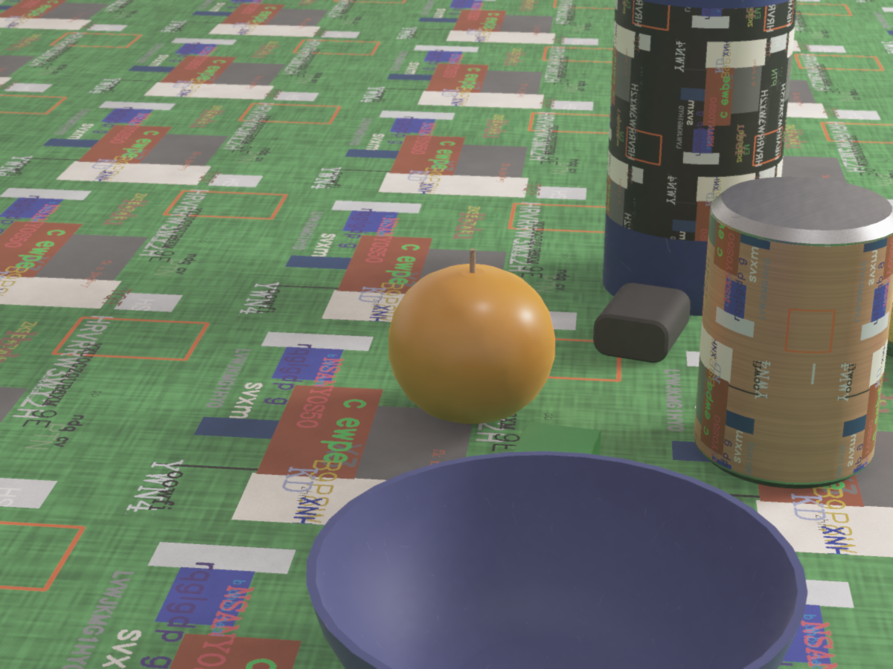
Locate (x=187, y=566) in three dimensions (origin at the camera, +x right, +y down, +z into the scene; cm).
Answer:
(-9.5, 8.5, 60.3)

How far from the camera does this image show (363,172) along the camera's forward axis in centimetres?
104.2

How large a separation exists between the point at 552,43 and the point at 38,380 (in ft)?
2.38

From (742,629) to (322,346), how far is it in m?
0.32

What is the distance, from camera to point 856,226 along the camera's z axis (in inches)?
24.47

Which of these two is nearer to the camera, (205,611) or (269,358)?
(205,611)

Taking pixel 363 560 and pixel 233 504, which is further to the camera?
pixel 233 504

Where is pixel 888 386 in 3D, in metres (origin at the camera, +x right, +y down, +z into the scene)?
(0.202, 0.024, 0.751)

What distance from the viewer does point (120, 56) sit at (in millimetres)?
1320

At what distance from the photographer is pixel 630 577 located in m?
0.57

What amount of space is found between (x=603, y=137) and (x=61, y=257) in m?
0.40

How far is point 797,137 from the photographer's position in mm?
1120

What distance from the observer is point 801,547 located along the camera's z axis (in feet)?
2.03

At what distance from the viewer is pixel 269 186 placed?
1.01 metres

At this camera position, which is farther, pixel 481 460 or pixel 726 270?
pixel 726 270

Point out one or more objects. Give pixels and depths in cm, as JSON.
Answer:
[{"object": "can", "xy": [794, 330], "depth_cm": 63.0}]

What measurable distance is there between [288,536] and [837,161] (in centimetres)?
57.7

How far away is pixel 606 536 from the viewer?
574 millimetres
